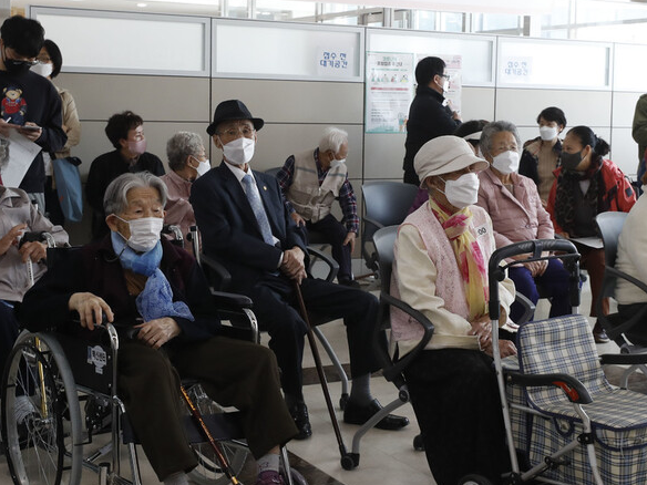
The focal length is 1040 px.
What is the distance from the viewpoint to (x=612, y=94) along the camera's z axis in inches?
325

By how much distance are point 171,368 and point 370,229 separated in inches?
127

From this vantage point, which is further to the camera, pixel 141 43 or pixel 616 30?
pixel 616 30

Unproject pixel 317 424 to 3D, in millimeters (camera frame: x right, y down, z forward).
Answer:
(-23, 708, 4039)

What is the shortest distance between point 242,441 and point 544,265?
2.01 m

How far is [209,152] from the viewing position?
6640 millimetres

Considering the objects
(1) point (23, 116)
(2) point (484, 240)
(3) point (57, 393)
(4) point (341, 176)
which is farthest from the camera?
(4) point (341, 176)

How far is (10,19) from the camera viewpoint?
476cm

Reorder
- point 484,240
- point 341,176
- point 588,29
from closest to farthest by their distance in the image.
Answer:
point 484,240 → point 341,176 → point 588,29

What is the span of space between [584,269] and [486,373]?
10.2 ft

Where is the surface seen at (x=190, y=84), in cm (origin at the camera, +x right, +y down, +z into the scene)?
(-84, -100, 662)

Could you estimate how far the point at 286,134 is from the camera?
698cm

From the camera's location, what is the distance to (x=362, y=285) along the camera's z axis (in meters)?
6.87

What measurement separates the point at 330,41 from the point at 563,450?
189 inches

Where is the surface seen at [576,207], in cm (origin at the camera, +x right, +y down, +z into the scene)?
(133, -18, 540)

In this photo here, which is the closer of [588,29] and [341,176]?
[341,176]

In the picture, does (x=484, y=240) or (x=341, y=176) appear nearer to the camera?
(x=484, y=240)

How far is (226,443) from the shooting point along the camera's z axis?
3.07m

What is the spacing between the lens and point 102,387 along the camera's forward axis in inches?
111

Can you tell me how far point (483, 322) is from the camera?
3171 mm

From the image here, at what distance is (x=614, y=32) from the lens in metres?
9.90

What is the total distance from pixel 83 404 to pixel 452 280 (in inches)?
60.7

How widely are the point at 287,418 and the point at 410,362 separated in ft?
1.63
